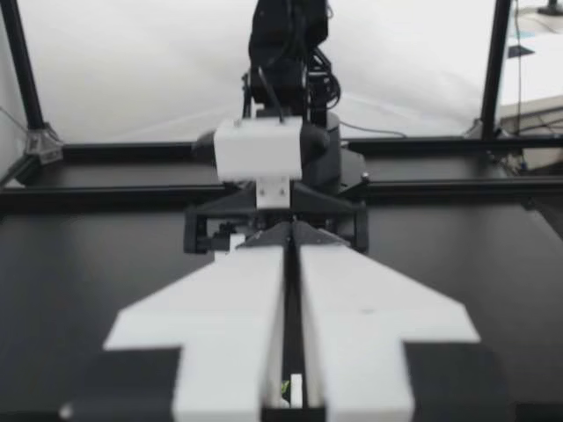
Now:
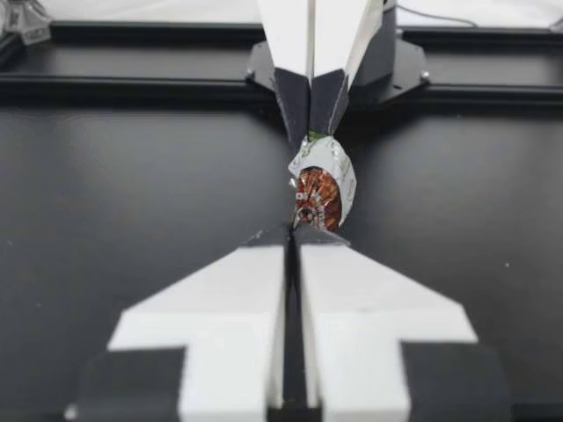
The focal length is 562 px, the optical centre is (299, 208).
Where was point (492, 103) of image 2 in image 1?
[418, 194]
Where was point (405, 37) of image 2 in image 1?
[350, 147]
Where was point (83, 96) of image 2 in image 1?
[95, 203]
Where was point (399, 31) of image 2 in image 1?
[344, 142]
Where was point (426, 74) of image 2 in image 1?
[366, 174]
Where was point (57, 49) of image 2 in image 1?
[68, 168]
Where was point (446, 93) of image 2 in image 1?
[382, 188]
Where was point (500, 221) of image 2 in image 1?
[422, 278]
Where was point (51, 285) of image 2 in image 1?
[88, 341]
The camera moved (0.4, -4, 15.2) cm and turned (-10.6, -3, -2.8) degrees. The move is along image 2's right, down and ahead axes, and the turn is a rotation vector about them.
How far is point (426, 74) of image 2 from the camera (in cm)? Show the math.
Match in image 1: (366, 174)
Lens distortion: small
With the camera's turn undone = (366, 174) rotated by (10.6, 3, 2.8) degrees = (403, 71)
Disparity in x = 403 - 426 = -23 px
Pixels from centre = 403 - 299 = 104 px
Depth = (focal length * move right - pixels from centre * move ahead) / disparity = (562 * 0.4 - 104 * 15.2) / (-23) = (224.8 - 1580.8) / (-23) = -1356 / (-23) = 59.0 cm
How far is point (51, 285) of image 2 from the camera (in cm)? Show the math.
Match in image 1: (88, 341)
Lens distortion: small
With the camera's turn undone = (88, 341) rotated by (10.6, 3, 2.8) degrees = (122, 224)
Disparity in x = 122 - 51 = 71 px
Pixels from centre = 122 - 299 = -177 px
Depth = (focal length * move right - pixels from centre * move ahead) / disparity = (562 * 0.4 - (-177) * 15.2) / 71 = (224.8 - (-2690.4)) / 71 = 2915.2 / 71 = 41.1 cm
